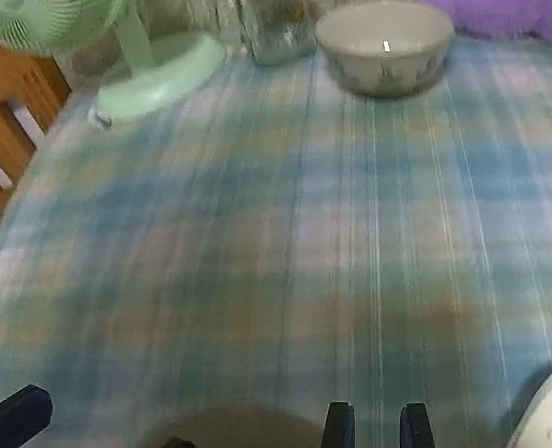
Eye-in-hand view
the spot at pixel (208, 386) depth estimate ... 27.2 centimeters
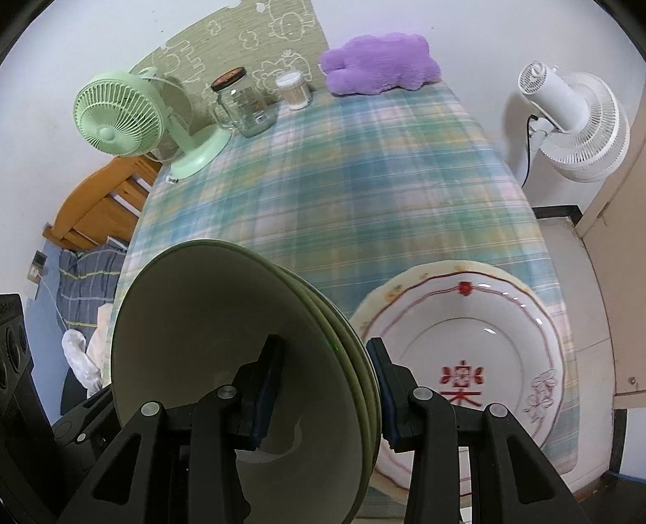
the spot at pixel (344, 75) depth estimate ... 40.8 centimeters
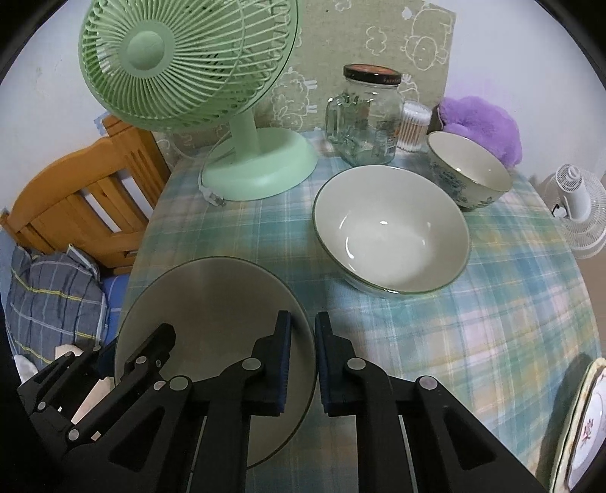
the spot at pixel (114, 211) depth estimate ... 45.2 centimeters
